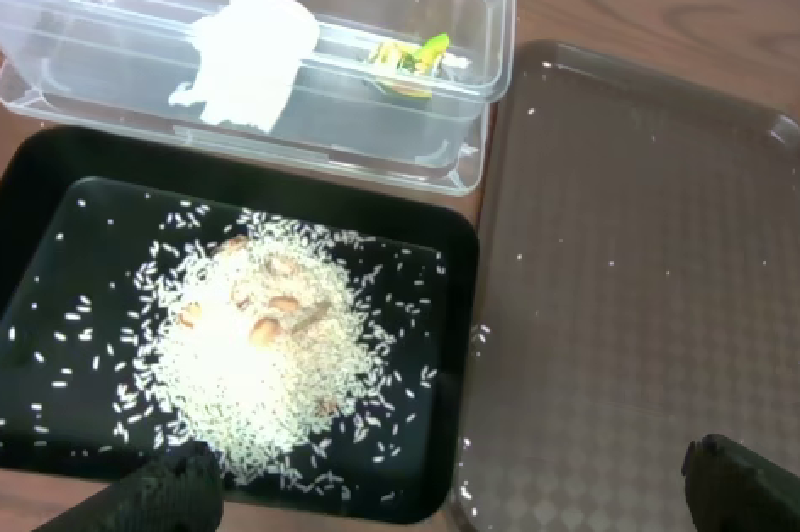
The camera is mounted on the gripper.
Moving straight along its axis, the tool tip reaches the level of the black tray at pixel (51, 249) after 226 millimetres.
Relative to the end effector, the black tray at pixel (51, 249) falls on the left.
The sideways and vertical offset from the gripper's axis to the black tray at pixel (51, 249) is 237 millimetres left and 58 millimetres down.
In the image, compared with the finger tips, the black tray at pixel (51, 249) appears higher.
